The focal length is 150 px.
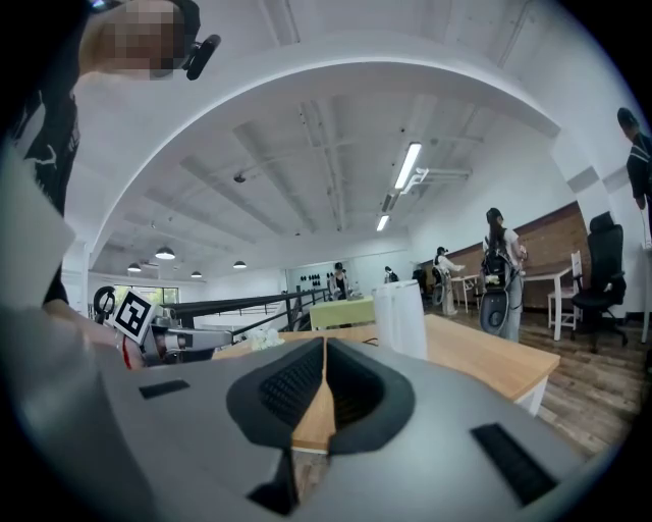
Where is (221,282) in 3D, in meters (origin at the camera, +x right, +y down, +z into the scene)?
(-5.511, 1.109, 7.022)

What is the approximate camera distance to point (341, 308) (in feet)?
7.798

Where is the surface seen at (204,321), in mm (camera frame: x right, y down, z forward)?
(-6980, 3400, 6986)

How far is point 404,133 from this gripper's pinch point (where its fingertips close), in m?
3.530

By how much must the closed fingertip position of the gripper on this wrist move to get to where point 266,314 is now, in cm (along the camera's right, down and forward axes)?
(-278.2, 235.9, 641.3)

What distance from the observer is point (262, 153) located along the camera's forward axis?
2619mm

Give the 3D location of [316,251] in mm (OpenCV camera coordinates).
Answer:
(-507, -460, 6827)

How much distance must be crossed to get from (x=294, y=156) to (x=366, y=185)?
2.074m

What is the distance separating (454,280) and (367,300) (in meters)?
2.528

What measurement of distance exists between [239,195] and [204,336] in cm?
485.0

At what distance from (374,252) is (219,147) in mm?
6237

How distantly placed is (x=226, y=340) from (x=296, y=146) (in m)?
3.416

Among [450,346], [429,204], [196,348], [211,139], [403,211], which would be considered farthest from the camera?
[403,211]

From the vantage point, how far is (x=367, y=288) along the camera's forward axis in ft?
20.709

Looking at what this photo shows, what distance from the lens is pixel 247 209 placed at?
4.468 m

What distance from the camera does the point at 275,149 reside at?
2580 mm

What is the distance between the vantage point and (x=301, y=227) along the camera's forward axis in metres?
6.808

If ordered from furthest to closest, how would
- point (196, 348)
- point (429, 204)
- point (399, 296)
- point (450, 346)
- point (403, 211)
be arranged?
point (403, 211) > point (429, 204) > point (450, 346) > point (399, 296) > point (196, 348)

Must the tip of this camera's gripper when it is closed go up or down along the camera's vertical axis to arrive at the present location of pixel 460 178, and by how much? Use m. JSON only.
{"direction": "up", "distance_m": 1.932}

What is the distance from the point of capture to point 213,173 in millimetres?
2824

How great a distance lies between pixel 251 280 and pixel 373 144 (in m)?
7.041

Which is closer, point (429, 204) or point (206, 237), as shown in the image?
point (429, 204)

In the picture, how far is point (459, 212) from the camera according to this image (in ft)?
10.088

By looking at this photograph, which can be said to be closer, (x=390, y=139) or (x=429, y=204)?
(x=390, y=139)

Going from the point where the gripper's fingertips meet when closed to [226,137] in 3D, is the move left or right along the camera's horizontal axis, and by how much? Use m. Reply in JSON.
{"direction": "left", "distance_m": 1.826}

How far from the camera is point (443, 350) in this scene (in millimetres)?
462

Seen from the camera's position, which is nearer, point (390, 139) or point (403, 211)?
point (390, 139)
